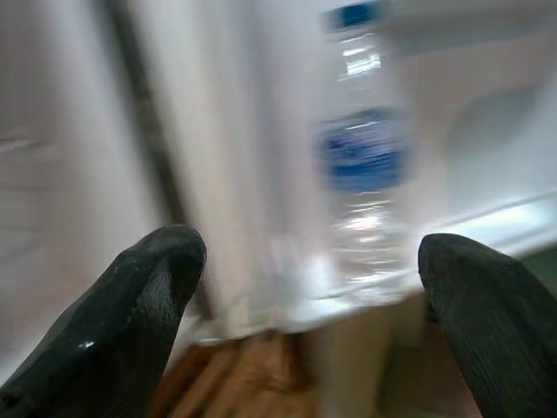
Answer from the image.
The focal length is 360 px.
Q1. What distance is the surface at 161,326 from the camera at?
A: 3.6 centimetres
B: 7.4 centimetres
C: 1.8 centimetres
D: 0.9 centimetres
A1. B

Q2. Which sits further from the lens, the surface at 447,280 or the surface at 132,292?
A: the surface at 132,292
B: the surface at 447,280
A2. B

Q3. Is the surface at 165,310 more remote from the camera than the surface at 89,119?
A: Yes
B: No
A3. B

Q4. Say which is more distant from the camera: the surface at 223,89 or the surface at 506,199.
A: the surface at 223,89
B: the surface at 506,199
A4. B

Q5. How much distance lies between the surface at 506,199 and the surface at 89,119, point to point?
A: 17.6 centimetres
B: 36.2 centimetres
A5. B

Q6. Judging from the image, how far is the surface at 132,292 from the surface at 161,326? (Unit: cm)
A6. 1.4 centimetres.

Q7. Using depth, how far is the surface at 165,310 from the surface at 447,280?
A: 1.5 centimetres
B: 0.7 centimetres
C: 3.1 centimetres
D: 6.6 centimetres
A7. D

